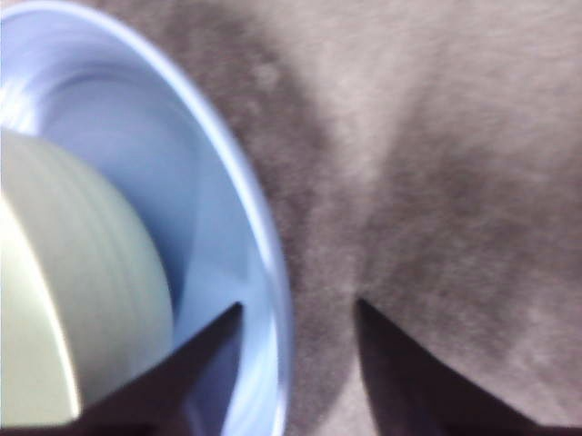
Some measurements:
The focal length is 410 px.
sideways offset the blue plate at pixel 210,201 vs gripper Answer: 2.8 cm to the left
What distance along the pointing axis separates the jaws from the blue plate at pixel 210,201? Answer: About 1.6 cm
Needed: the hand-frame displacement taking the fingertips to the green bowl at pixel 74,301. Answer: 5.1 cm to the left, then 2.2 cm up, then 2.6 cm back
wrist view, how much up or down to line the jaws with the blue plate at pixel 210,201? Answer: 3.1 cm up
